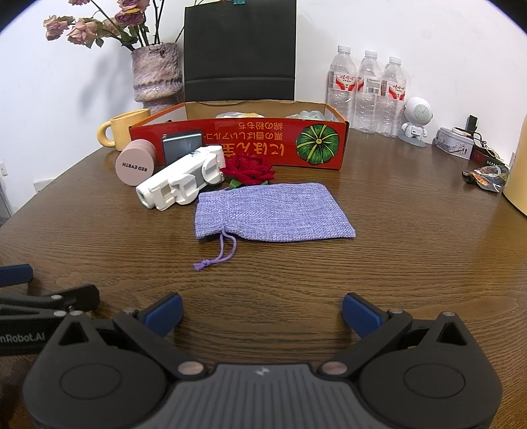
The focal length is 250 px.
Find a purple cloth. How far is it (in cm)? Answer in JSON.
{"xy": [284, 212], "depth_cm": 23.3}
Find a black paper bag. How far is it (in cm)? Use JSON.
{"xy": [240, 49], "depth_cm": 40.2}
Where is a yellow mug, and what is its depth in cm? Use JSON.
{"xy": [119, 124], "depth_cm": 40.4}
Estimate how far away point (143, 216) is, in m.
0.24
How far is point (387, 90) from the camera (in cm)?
46.1
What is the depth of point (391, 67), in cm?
43.6
